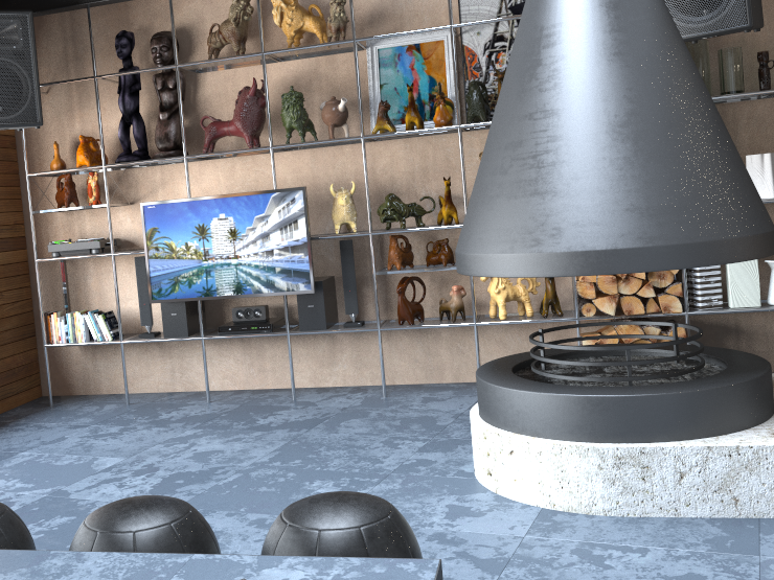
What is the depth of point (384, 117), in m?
5.53
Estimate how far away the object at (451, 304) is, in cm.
552.3
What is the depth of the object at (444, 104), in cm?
547.0
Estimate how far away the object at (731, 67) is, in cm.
500.0
